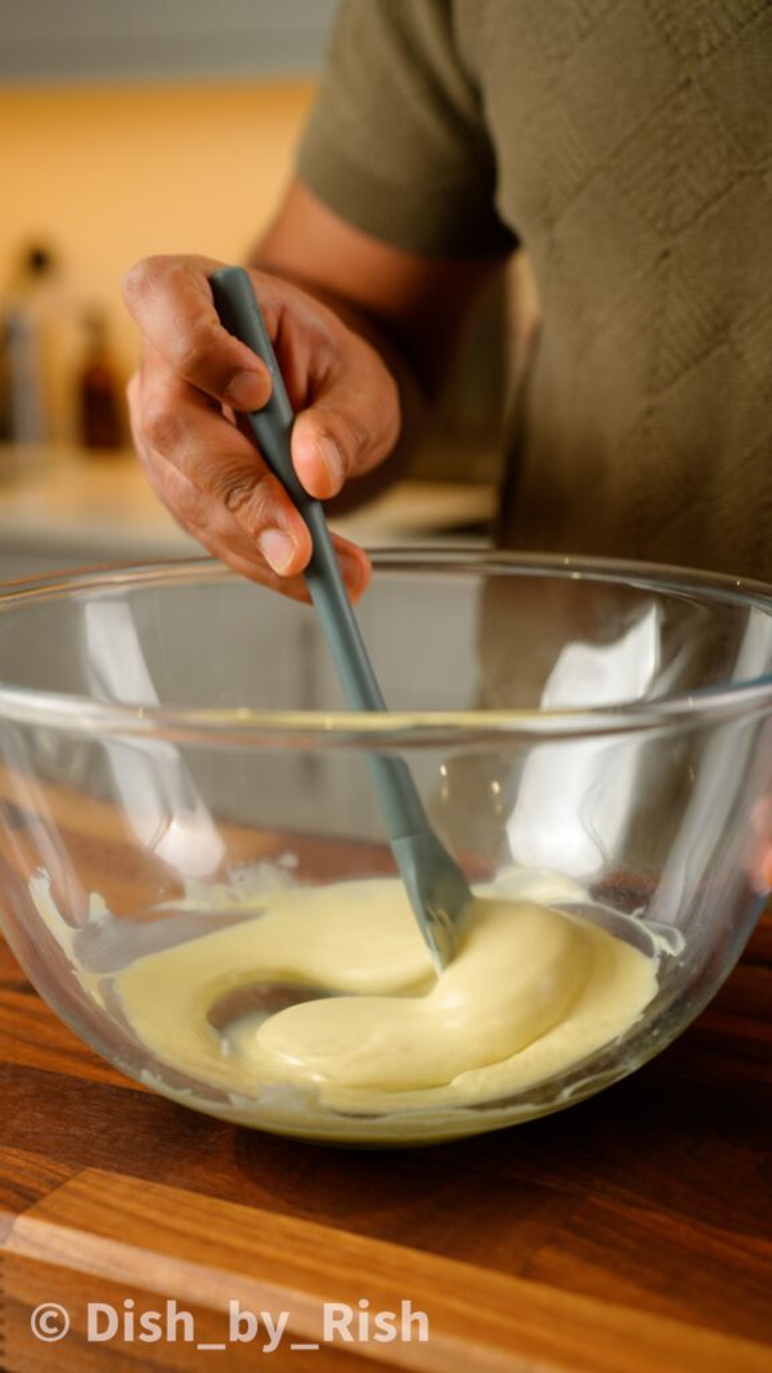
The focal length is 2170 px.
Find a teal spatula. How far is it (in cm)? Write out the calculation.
Position in the image: (347, 645)
Edge pixels: (227, 267), (452, 953)
Size in the image = √((452 − 227)² + (953 − 267)²) = 722 px
True size ≈ 21.2 cm
Depth = focal length × true size ÷ size in the image = 2170 × 21.2 ÷ 722 = 63.7 cm
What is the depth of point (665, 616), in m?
0.687
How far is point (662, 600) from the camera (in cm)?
68.7
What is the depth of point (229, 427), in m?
0.669
